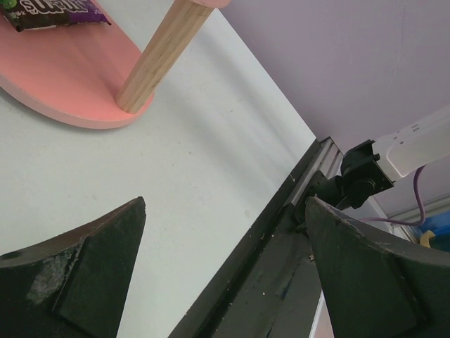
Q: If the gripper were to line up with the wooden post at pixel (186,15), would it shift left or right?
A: Left
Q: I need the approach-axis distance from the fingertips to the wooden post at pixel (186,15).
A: 162 millimeters
